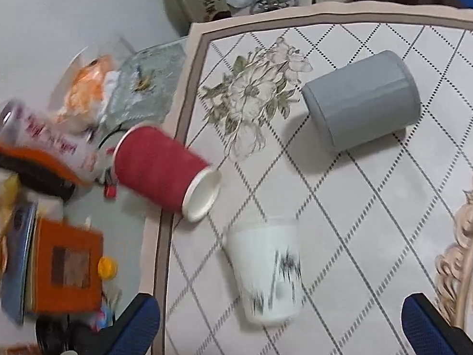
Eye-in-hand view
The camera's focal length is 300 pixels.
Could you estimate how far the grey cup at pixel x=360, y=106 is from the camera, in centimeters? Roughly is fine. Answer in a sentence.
The grey cup at pixel x=360, y=106 is at a depth of 25 cm.
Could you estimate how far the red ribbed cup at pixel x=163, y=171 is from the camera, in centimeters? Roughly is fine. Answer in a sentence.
The red ribbed cup at pixel x=163, y=171 is at a depth of 29 cm.
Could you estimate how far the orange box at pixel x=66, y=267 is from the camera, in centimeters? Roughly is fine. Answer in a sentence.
The orange box at pixel x=66, y=267 is at a depth of 30 cm.
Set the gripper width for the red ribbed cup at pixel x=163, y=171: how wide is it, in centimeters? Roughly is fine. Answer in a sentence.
The red ribbed cup at pixel x=163, y=171 is approximately 7 cm in width.
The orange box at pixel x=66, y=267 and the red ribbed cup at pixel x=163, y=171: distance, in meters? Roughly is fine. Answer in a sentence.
A string stretched from the orange box at pixel x=66, y=267 to the red ribbed cup at pixel x=163, y=171 would measure 0.19 m.
